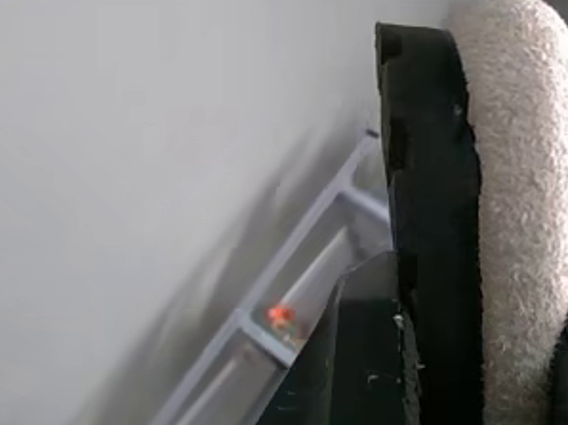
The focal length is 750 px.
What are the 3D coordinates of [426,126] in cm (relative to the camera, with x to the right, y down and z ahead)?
(1.7, -1.0, 8.6)

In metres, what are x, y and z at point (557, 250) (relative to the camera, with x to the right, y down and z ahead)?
(0.028, 0.004, 0.074)

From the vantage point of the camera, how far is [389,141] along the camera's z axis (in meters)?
0.087

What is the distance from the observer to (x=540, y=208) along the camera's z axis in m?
0.075

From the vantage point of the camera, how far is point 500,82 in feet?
0.271

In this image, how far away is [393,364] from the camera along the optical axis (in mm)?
68

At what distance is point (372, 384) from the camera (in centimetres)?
6.6

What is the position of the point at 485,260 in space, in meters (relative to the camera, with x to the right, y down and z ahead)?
(0.021, 0.005, 0.077)

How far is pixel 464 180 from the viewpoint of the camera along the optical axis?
8.2 centimetres

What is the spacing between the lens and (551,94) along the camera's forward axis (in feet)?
0.262

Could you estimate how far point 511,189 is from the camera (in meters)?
0.077

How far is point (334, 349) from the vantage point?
0.234 ft
